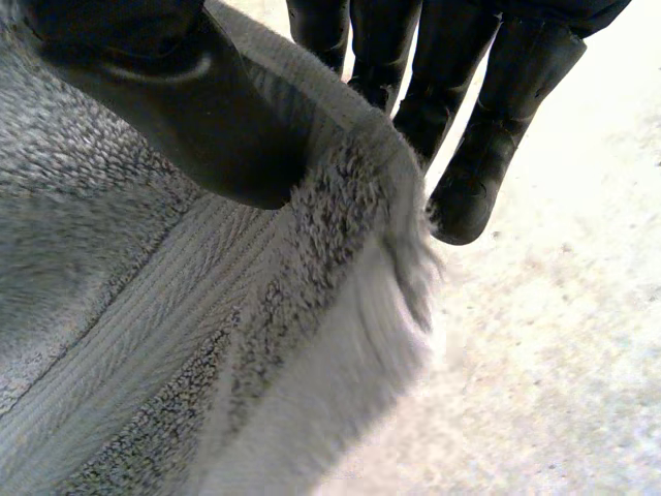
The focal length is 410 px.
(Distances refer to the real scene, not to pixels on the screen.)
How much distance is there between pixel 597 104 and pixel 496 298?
32.4 centimetres

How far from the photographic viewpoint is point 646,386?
0.592 meters

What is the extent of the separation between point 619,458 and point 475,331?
27.2 cm

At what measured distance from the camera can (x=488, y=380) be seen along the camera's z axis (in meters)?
0.650

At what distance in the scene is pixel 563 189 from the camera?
0.611 metres

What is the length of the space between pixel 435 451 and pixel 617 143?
0.558 meters

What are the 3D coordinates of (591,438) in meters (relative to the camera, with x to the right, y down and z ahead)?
(0.402, 0.295, 0.613)

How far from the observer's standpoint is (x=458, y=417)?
0.665 m

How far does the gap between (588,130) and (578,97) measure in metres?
0.052

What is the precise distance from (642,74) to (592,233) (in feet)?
0.777

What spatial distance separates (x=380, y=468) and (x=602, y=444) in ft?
1.136

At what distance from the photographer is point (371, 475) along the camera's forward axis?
0.701m

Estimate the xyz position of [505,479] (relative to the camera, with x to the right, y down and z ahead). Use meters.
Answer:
(0.287, 0.378, 0.647)

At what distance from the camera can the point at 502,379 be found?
0.644 metres

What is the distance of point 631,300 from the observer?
593 millimetres

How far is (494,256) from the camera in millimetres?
640

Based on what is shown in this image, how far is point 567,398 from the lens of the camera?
24.41 inches

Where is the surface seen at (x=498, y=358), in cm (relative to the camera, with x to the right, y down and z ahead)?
(27.3, 18.0, 64.4)
